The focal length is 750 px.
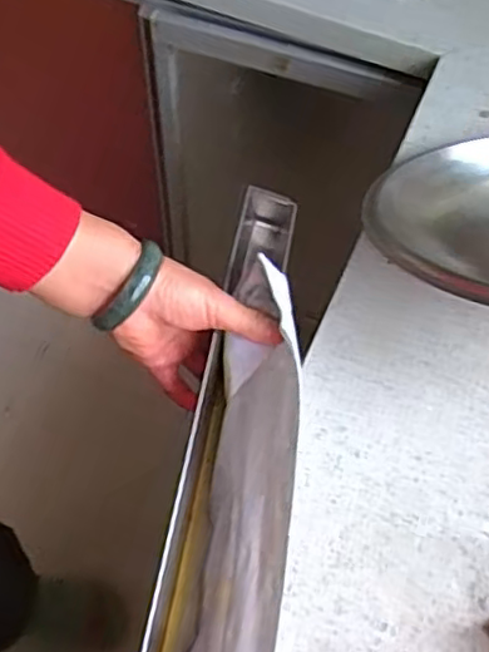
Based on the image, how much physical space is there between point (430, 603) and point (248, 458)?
0.516 ft

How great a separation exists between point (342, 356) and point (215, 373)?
0.11 metres

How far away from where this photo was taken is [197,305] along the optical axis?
1.629 ft

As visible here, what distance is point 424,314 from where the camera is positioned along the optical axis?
2.005 feet

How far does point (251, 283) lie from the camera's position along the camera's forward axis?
0.53m

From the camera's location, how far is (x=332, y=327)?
0.60 metres

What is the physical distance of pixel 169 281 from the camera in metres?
0.49

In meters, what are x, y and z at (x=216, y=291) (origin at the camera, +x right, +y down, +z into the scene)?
(-0.019, -0.024, 0.506)

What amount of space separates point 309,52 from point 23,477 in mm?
993

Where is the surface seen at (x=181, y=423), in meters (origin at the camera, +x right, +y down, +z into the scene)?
(-0.124, 0.188, 1.496)

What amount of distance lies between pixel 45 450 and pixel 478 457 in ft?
3.60

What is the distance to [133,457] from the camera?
4.863 feet

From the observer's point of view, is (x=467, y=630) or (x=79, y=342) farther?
(x=79, y=342)

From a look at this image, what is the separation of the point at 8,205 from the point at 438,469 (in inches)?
13.58

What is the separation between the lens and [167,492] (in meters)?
1.45

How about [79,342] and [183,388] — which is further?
[79,342]

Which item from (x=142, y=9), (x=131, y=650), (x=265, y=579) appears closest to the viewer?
(x=265, y=579)

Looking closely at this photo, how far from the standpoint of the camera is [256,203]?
0.59 meters

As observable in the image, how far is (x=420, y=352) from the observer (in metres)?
0.59

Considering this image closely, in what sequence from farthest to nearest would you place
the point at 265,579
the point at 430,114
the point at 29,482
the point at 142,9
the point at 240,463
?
the point at 29,482 → the point at 142,9 → the point at 430,114 → the point at 240,463 → the point at 265,579

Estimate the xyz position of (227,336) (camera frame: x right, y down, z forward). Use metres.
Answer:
(-0.012, 0.007, 0.535)

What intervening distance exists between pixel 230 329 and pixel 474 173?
303mm

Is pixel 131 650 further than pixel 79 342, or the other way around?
pixel 79 342
